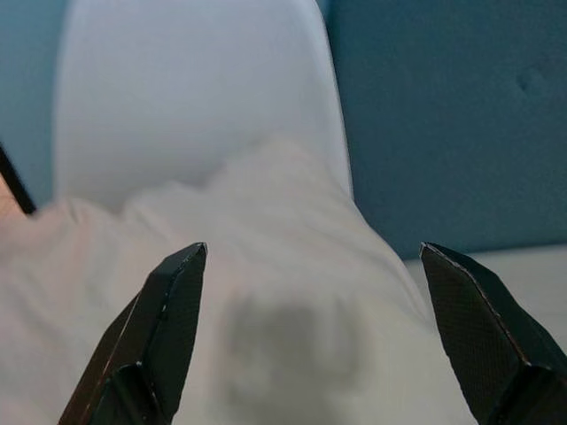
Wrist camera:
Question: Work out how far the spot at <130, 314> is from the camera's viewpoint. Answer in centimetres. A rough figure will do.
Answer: 8

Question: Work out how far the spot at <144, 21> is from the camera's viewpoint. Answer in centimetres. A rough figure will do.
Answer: 39

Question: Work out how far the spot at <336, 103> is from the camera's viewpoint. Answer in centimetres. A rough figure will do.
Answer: 40

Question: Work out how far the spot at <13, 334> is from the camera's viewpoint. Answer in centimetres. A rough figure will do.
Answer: 25

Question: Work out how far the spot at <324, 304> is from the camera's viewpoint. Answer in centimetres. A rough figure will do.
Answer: 29

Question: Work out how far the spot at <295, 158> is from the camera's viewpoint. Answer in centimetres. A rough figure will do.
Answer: 39

